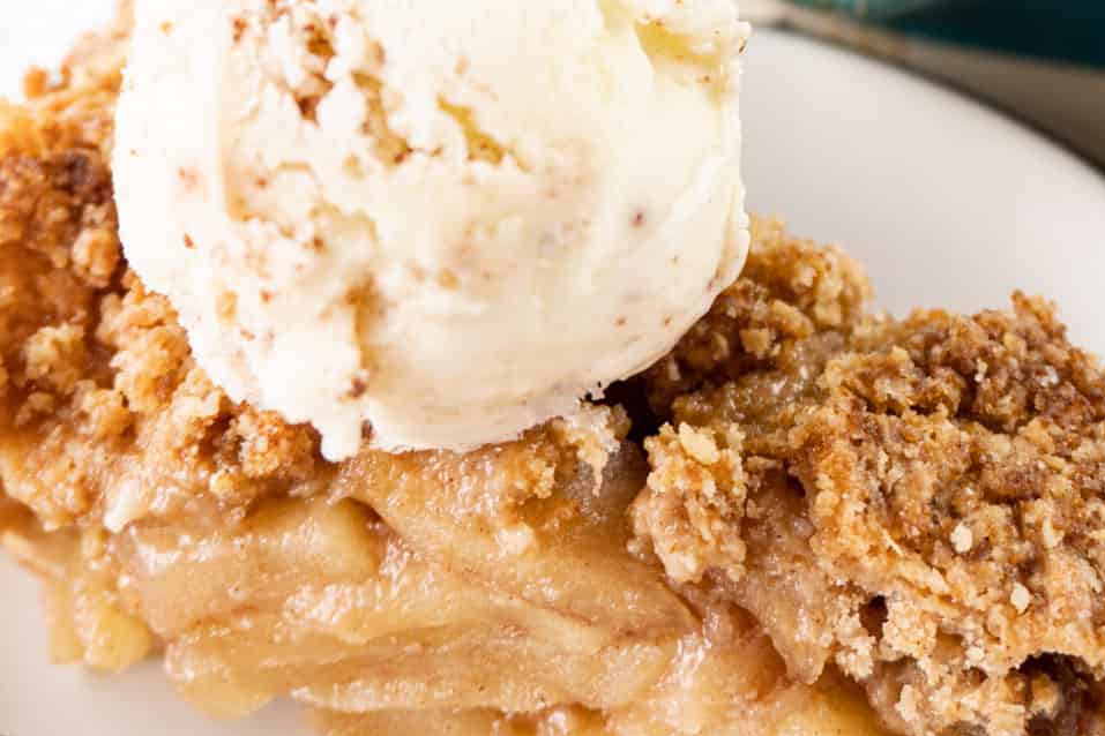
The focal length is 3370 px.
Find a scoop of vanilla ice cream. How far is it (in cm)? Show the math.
Location: (420, 144)
Opposite edges: (140, 20), (732, 275)
Size in the image = √((732 - 140)² + (275 - 20)²) = 645 px
Physical size ≈ 5.5 cm
Depth = focal length × physical size / size in the image = 3370 × 5.5 / 645 = 28.7 cm
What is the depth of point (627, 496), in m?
0.299
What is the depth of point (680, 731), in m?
0.300
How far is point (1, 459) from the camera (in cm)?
30.5
